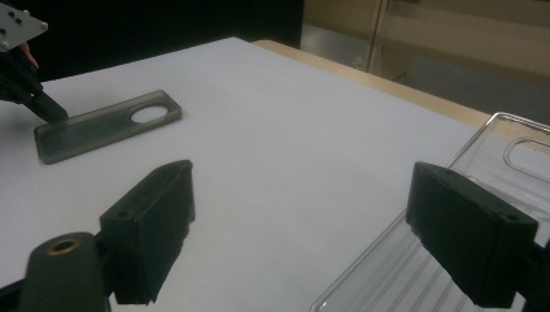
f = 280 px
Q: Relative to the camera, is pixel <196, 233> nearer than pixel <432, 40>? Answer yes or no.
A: yes
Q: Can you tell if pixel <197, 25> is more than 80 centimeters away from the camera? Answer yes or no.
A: yes
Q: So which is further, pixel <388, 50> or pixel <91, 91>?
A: pixel <388, 50>
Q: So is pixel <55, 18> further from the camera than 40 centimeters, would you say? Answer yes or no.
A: yes
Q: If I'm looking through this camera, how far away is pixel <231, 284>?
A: Close to 20 centimeters.
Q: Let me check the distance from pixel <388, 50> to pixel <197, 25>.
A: Straight line: 118 centimeters.
